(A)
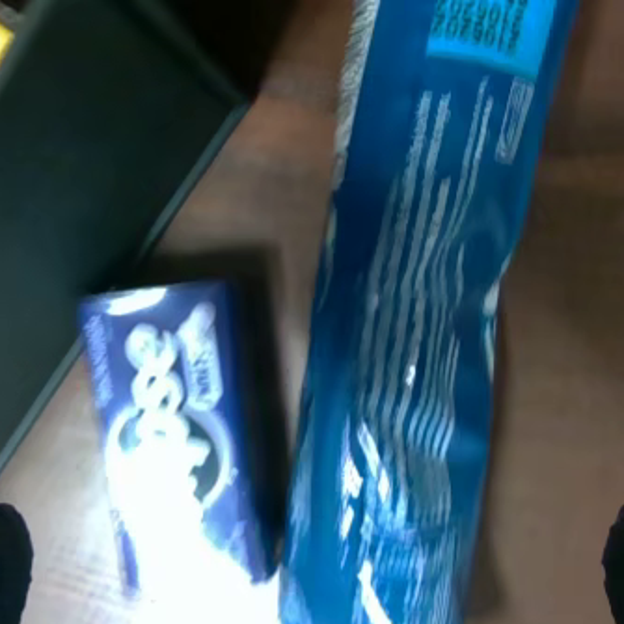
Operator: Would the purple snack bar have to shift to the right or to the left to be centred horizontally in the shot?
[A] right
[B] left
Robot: A
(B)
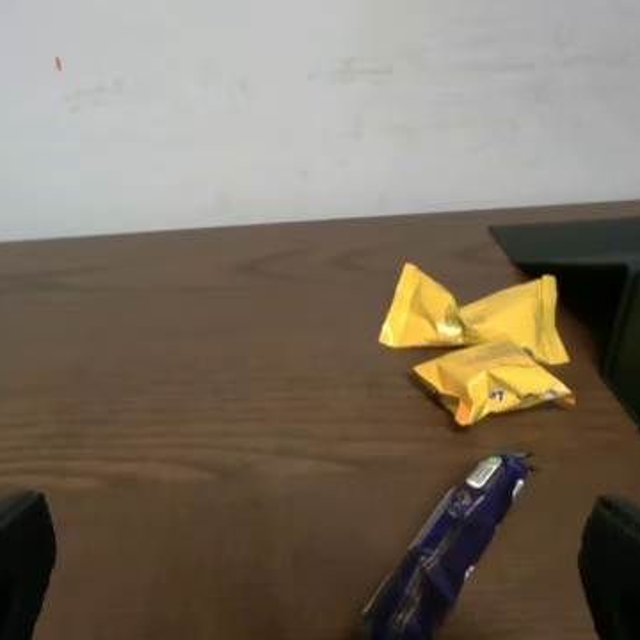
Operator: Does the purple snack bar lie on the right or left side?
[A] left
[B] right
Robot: B
